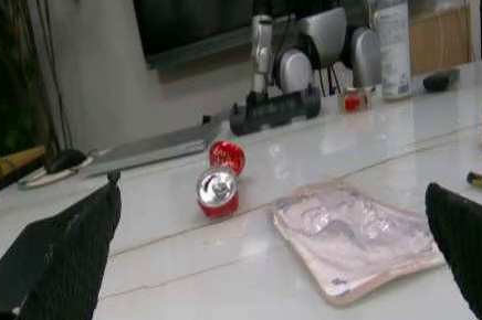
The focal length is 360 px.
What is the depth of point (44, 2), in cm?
248.1
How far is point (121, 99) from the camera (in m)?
2.739
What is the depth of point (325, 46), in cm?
104.2
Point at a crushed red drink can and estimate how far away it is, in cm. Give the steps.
Location: (218, 184)
Opposite edges: (196, 193), (236, 190)
Size in the image = √((236 - 196)² + (193 - 190)²) = 40 px
Physical size ≈ 5.2 cm
Depth = focal length · physical size / size in the image = 360 · 5.2 / 40 = 46.8 cm
